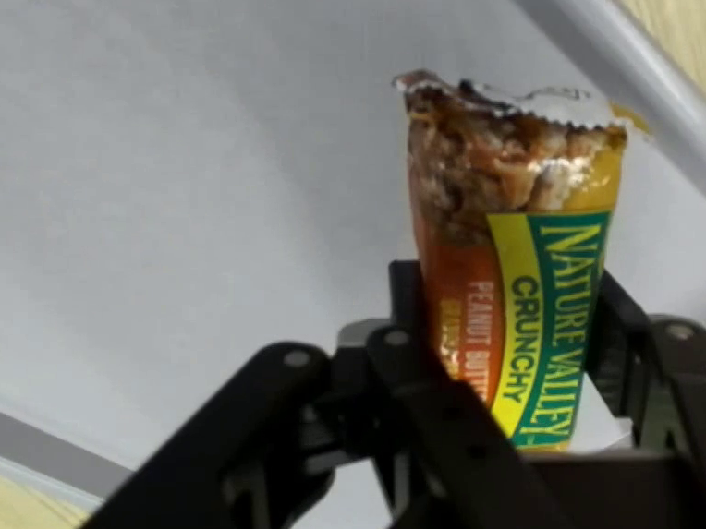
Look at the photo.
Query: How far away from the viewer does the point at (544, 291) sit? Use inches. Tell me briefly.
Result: 5.4 inches or so.
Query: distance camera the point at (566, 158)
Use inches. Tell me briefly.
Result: It's about 4.8 inches away.
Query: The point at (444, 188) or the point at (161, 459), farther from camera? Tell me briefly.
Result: The point at (444, 188) is the farther one.
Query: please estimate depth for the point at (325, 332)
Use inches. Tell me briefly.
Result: The depth is 10.7 inches.
